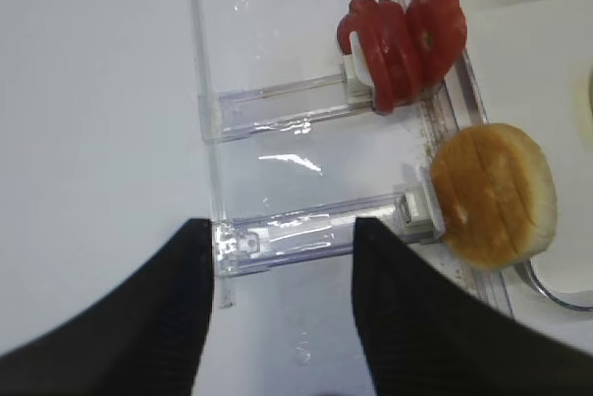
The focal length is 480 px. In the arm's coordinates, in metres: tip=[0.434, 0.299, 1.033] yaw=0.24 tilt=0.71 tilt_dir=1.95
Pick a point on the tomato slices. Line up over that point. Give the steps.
Tomato slices: pixel (404, 44)
Going straight down, the gripper lands at: (318, 287)
Gap right in the picture ≈ 0.064 m
Gap up in the picture ≈ 0.150 m
Picture right, in the arm's axes = (cos(yaw), sin(yaw)) = (cos(0.24), sin(0.24)) = (0.971, 0.238)
Picture up, in the arm's axes = (-sin(yaw), cos(yaw)) = (-0.238, 0.971)
Move = gap right × picture right + gap up × picture up = 0.064 × (0.971, 0.238) + 0.150 × (-0.238, 0.971) = (0.026, 0.161) m
Target = tip + move = (0.434, 0.299) + (0.026, 0.161) = (0.460, 0.460) m
Length of the move = √(0.026² + 0.161²) = 0.163 m
Already lined up (within 0.02 m)? 0.163 ≥ 0.02, so no
